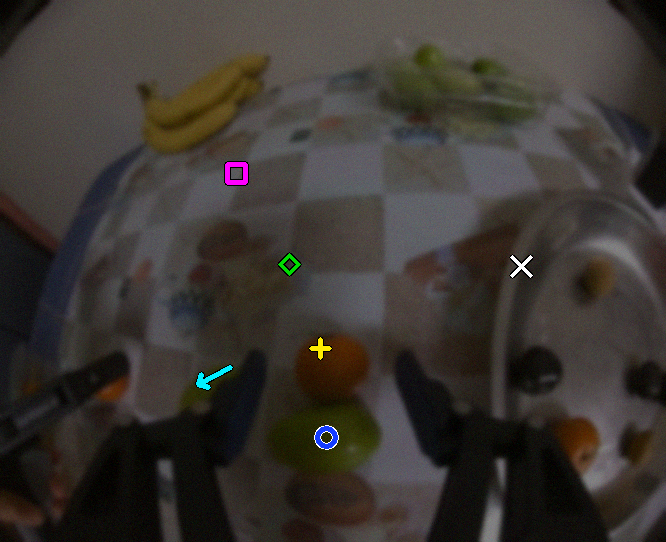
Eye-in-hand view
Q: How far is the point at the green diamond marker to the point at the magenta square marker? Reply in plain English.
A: Straight-line distance, the point at the green diamond marker to the point at the magenta square marker: 13.0 cm.
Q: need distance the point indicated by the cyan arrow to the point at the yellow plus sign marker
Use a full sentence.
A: A string stretched from the point indicated by the cyan arrow to the point at the yellow plus sign marker would measure 7.4 cm.
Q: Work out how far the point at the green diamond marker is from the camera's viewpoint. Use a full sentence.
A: In camera coordinates, the point at the green diamond marker has a depth of 18.0 cm.
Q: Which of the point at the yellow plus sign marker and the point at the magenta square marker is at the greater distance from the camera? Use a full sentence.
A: Checking the point at the yellow plus sign marker against the point at the magenta square marker, the farther from the camera turns out to be the point at the magenta square marker.
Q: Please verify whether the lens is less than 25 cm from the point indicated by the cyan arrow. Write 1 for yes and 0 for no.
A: 1
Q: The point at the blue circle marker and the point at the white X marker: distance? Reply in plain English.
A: Straight-line distance, the point at the blue circle marker to the point at the white X marker: 12.5 cm.
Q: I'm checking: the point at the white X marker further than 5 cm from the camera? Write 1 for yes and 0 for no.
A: 1
